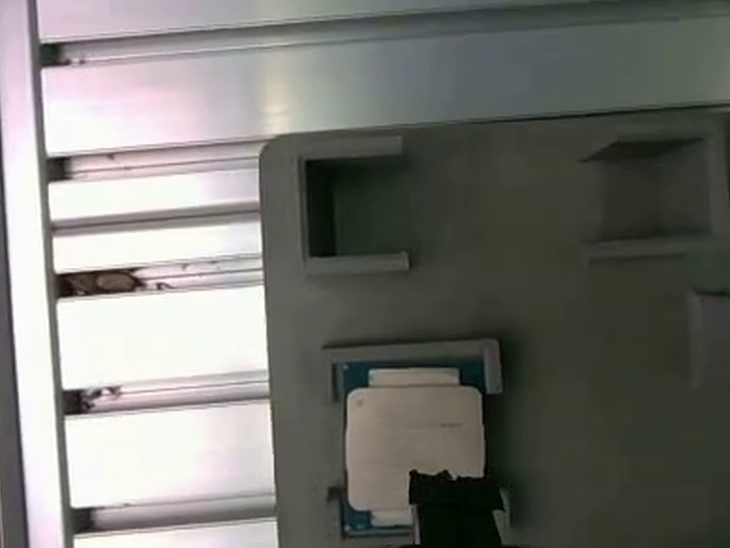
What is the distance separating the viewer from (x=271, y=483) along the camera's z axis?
0.258 metres

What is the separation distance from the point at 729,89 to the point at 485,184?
9.3 cm

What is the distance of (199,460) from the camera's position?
259 millimetres

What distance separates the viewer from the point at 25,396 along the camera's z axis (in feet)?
0.855

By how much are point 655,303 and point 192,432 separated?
0.162 metres

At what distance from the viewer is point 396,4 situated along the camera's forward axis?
252 mm

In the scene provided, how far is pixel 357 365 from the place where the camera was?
0.780ft

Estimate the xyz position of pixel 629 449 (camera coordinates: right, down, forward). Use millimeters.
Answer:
(89, 59, 248)

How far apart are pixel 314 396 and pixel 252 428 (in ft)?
0.083

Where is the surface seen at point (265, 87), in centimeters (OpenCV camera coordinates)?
(-3.4, -6.4, 25.4)

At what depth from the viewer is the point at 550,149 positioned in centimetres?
24.5

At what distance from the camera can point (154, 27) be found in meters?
0.255

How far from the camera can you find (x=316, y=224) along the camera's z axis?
0.222 meters

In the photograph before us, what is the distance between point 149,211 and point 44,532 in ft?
0.373

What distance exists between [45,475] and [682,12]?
0.892 ft

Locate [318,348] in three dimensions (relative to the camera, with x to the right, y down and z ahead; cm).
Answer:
(-1.5, 2.4, 24.9)

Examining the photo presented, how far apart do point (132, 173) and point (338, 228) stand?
2.93 inches

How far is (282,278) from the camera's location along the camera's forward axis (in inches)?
9.85
